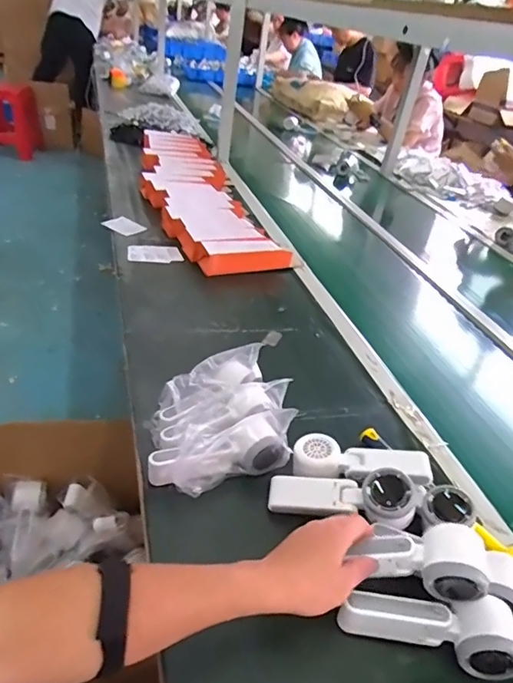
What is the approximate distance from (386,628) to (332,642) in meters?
0.06

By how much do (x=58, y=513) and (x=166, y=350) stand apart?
0.34 m

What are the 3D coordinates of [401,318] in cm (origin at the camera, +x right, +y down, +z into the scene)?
(58.9, -9.5, 203.5)

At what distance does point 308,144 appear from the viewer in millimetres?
2570

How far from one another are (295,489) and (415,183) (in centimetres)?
162.9

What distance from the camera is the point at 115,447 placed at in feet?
3.04

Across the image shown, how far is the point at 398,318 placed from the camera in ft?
6.62

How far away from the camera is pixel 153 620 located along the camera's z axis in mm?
396

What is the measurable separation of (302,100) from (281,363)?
2231 millimetres

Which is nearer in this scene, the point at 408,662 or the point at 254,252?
the point at 408,662

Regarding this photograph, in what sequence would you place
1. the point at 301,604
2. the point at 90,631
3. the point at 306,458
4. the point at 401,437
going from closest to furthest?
the point at 90,631
the point at 301,604
the point at 306,458
the point at 401,437

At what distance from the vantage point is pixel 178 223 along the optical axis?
1.21 metres

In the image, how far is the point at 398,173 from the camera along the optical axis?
2.00 metres

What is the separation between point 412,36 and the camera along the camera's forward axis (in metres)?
0.79

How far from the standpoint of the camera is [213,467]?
61.0 cm

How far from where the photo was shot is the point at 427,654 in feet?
1.60

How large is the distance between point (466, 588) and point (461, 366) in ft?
5.81

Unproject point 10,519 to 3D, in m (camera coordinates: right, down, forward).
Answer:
(-0.412, 0.299, 0.837)

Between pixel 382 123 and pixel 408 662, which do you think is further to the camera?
pixel 382 123

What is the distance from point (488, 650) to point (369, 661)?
0.11 meters

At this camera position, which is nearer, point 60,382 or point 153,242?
point 153,242

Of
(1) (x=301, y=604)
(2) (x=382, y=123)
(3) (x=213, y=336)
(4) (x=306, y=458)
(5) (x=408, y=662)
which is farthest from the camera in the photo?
(2) (x=382, y=123)

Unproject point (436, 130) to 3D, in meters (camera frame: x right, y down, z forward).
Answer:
(0.891, -1.047, 2.475)
